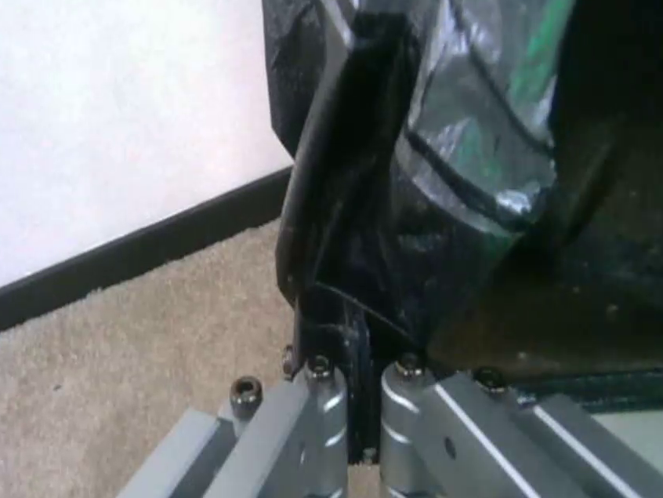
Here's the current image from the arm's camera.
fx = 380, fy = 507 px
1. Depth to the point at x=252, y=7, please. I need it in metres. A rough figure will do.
0.39 metres
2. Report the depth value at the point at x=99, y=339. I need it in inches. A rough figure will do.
18 inches
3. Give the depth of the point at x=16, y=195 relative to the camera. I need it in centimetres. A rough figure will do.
43 centimetres
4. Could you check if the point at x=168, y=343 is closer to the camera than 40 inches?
Yes
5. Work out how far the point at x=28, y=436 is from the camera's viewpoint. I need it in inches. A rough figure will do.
16 inches
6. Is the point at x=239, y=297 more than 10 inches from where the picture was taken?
Yes
